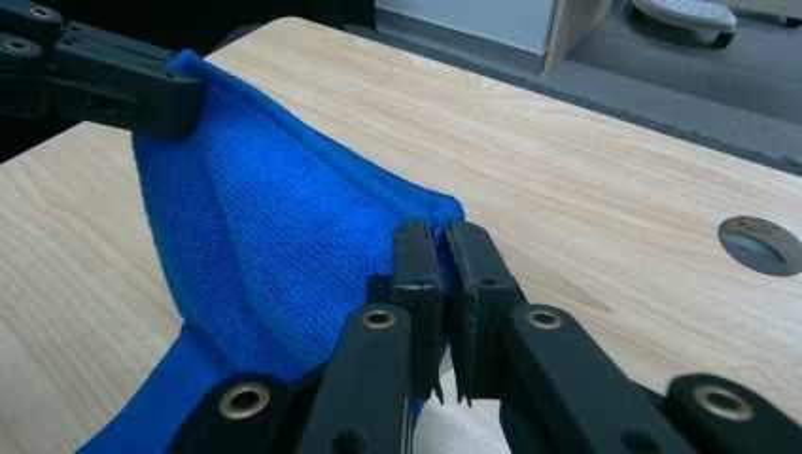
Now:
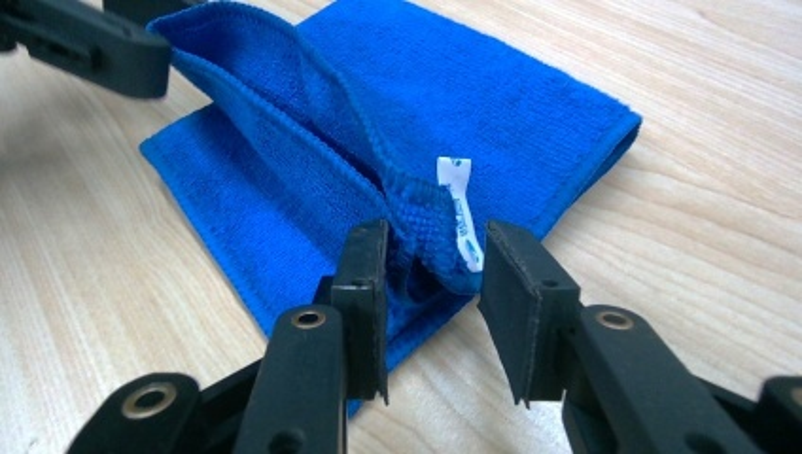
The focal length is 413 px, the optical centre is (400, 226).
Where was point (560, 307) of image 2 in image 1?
on the gripper
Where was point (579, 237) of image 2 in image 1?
out of view
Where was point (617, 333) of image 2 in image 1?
on the gripper
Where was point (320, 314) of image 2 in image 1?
on the gripper
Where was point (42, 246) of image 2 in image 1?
out of view
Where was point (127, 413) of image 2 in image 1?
on the gripper
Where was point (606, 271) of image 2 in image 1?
out of view
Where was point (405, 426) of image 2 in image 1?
out of view
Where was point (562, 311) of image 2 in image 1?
on the gripper
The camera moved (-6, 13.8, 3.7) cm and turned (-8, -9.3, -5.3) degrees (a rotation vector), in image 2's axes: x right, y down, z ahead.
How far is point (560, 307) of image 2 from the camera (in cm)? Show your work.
Match in image 1: it moves with the camera, so can't triangulate
Depth ~ 7.1 cm
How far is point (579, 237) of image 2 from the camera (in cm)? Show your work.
Match in image 1: out of view, so can't triangulate
Depth ~ 14.6 cm
